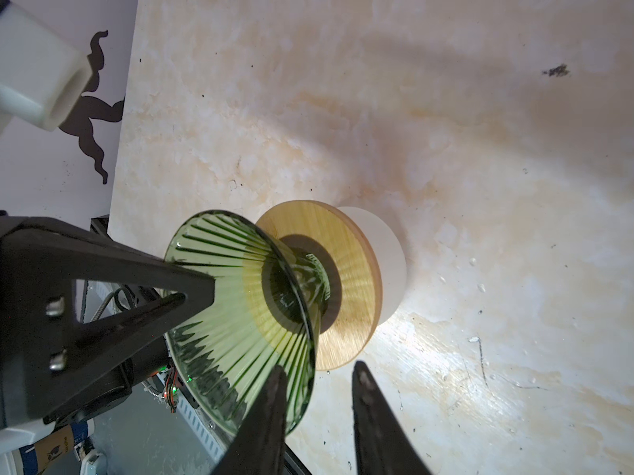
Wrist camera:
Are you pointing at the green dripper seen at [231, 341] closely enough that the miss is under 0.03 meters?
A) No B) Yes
A
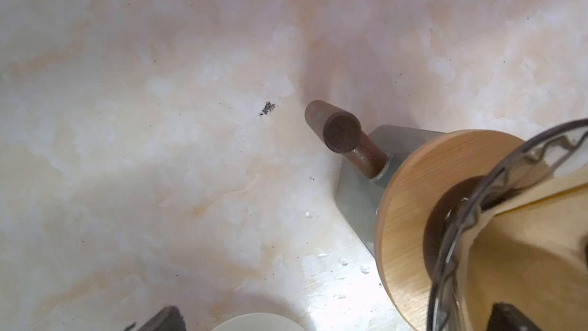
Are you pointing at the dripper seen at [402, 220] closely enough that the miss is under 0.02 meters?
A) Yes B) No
B
